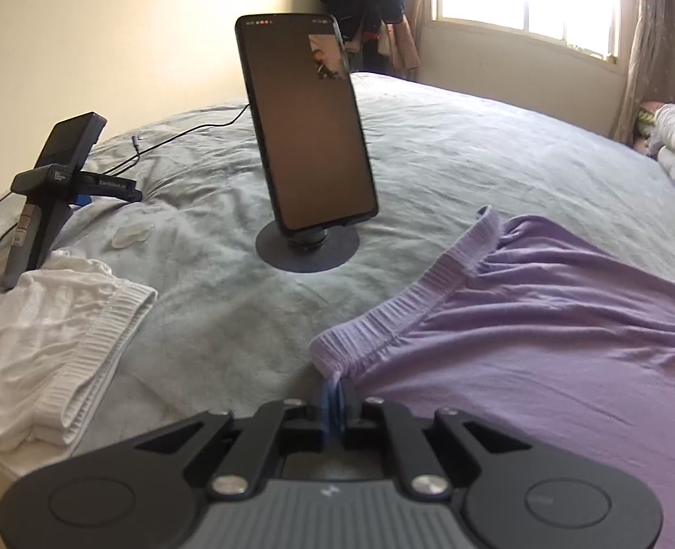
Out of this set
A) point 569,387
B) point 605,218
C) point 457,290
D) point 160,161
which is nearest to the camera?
point 569,387

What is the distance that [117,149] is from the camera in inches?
23.21

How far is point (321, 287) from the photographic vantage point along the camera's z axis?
0.230m

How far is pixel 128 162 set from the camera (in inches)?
20.15

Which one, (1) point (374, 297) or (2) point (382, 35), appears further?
(2) point (382, 35)

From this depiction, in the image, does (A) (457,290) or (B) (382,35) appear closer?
(A) (457,290)

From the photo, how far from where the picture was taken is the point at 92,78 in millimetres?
933

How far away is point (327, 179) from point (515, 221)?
184 mm

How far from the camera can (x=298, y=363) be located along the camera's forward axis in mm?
175

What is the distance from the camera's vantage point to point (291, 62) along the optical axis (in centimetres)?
19.8

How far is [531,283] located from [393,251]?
0.357ft

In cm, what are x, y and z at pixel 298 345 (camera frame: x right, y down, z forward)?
(-2.2, 3.9, 18.6)

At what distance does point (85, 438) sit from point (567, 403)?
26.2 centimetres

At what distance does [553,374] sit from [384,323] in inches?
4.17

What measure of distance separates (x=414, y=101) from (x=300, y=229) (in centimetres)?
92.8

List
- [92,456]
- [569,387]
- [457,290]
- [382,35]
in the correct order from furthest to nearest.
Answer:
[382,35] > [457,290] > [569,387] > [92,456]

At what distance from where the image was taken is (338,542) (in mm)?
42

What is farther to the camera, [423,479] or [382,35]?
[382,35]

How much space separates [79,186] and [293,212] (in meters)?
0.271

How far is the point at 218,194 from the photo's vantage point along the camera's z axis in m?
0.348

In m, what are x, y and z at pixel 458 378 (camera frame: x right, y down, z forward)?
(0.064, 0.053, 0.165)

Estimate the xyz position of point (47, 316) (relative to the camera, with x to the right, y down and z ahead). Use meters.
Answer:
(-0.200, 0.024, 0.171)

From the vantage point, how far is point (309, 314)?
0.207 metres
